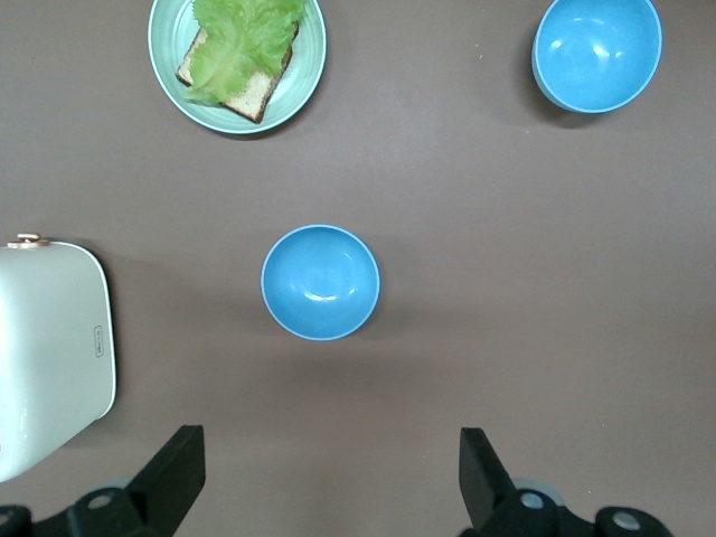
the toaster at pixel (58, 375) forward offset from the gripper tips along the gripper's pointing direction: 28 cm
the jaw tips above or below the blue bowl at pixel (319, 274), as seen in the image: Below
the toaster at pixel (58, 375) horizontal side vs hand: Left
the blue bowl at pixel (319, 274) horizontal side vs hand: Left
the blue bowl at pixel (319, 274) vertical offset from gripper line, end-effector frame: Up 3 cm
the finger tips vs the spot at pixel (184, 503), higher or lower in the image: Higher
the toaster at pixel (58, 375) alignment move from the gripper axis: Left 30 cm, down 7 cm
